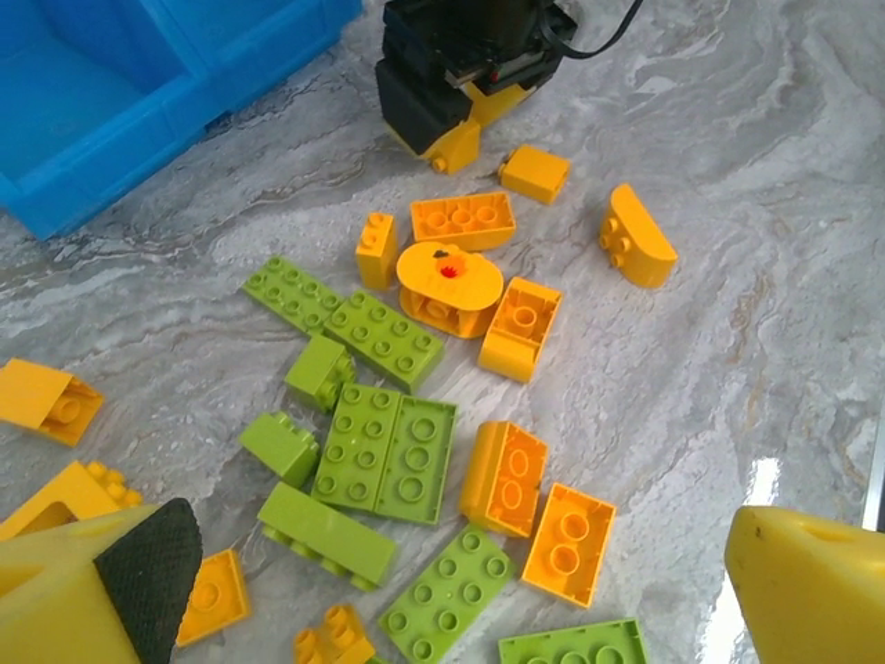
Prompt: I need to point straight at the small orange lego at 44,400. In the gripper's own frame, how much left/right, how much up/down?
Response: Shift 211 mm left and 79 mm down.

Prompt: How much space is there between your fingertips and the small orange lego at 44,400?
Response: roughly 278 mm

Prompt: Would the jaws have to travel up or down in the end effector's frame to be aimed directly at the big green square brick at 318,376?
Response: Move the gripper down.

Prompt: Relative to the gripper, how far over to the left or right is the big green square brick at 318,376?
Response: Estimate: 71 mm left.

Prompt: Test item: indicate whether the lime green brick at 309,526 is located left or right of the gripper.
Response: I'd say left.

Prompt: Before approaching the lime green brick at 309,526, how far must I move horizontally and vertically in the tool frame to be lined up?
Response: The gripper should go 66 mm left and 114 mm down.

